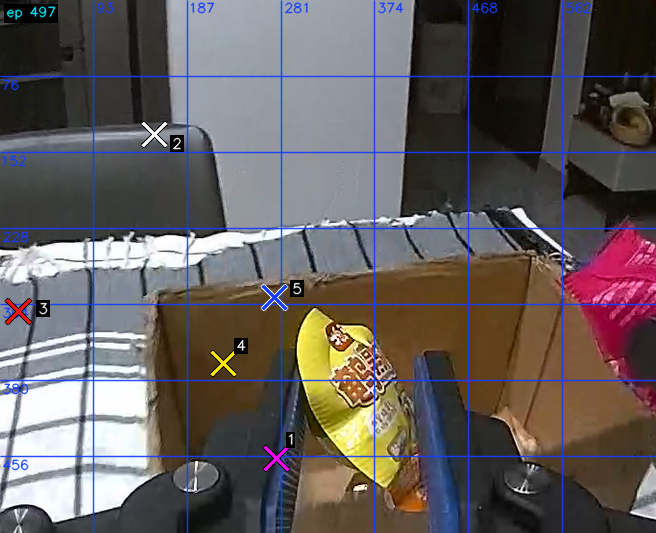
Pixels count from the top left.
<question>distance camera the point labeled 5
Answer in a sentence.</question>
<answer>The point labeled 5 sits about 31.6 centimeters away.</answer>
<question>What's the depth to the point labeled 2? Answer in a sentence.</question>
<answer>That's 70.2 centimeters.</answer>
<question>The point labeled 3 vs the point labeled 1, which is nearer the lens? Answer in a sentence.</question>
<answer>The nearer one is the point labeled 1.</answer>
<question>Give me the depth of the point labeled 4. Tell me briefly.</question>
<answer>Approximately 33.2 centimeters.</answer>
